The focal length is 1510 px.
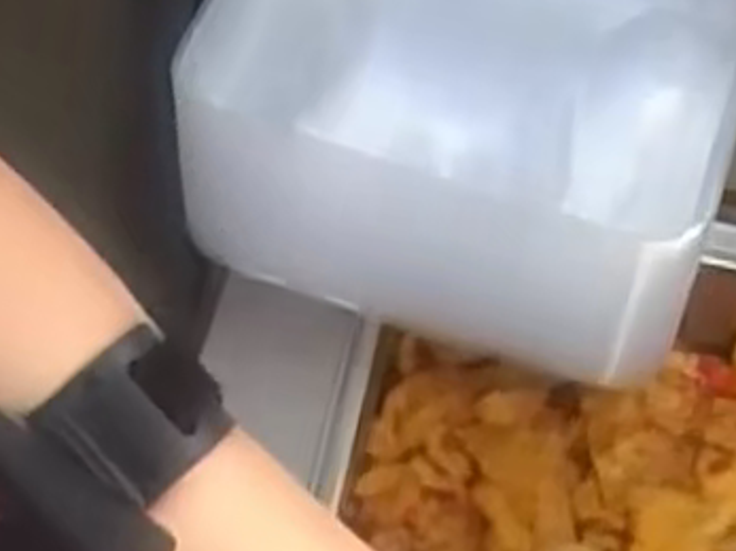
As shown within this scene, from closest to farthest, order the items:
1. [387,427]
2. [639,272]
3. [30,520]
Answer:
[30,520], [639,272], [387,427]

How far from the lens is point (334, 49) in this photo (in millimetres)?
609

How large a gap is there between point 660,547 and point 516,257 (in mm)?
153

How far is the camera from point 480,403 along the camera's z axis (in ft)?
2.284

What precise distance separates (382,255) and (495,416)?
0.415 ft

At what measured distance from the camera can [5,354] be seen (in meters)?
0.365

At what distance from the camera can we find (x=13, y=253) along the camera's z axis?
372mm

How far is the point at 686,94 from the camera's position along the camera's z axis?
0.630 metres

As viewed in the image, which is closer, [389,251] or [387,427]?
[389,251]

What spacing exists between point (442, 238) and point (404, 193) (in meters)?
0.024

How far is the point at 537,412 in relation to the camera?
2.239 ft

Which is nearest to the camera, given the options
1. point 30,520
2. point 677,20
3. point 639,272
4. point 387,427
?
point 30,520

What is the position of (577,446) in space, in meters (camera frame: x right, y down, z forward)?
(0.093, 0.076, 0.683)

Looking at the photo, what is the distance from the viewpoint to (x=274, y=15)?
606 mm

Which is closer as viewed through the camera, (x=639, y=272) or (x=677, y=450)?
(x=639, y=272)

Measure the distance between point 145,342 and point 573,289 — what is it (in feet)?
0.770

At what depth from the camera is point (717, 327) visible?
732 mm

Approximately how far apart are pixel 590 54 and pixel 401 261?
0.397 feet

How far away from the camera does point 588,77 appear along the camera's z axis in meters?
0.622

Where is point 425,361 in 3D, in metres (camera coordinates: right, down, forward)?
(0.027, 0.041, 0.732)

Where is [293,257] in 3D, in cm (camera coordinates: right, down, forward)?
(-3.1, -0.7, 61.8)

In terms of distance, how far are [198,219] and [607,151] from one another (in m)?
0.171
